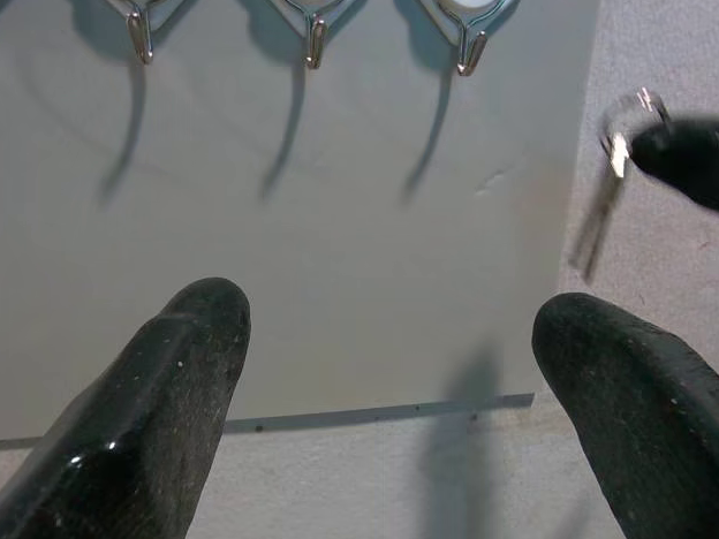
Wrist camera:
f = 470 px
Which has more distance from the camera: point (x=383, y=484) or point (x=398, y=255)?
A: point (x=383, y=484)
B: point (x=398, y=255)

A

Find the distance between point (x=108, y=76) and the camera.
A: 388 millimetres
B: 177 millimetres

B

Which has the lower depth value, point (x=385, y=319) or point (x=373, y=505)?
A: point (x=373, y=505)
B: point (x=385, y=319)

B

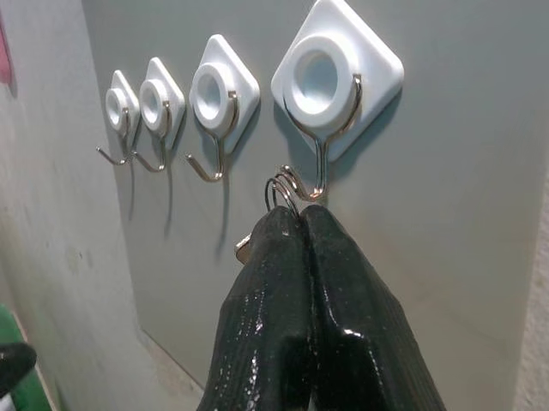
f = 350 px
Which has more distance from the camera: point (x=134, y=88) or point (x=511, y=205)?
A: point (x=134, y=88)
B: point (x=511, y=205)

A

Find the distance between point (x=226, y=27) and the camera.
A: 28 millimetres
B: 146 millimetres
C: 48 millimetres
D: 84 millimetres

B

Which has the lower depth value, point (x=244, y=146) or point (x=149, y=104)?
A: point (x=149, y=104)
B: point (x=244, y=146)

B

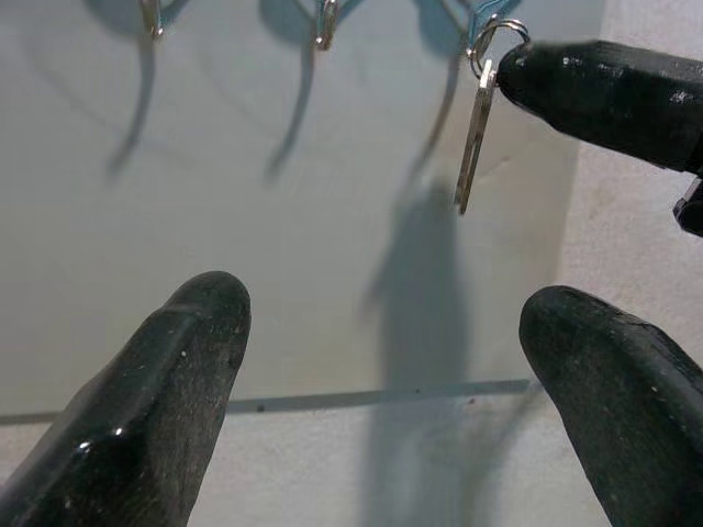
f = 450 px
Which has more distance from the camera: point (x=368, y=485) or point (x=243, y=294)?
A: point (x=243, y=294)
B: point (x=368, y=485)

B

Find the distance between point (x=540, y=366) and the camera.
A: 94 millimetres
B: 46 millimetres

A

Which has the lower depth value, point (x=432, y=188) or point (x=192, y=456)?
A: point (x=192, y=456)
B: point (x=432, y=188)

A

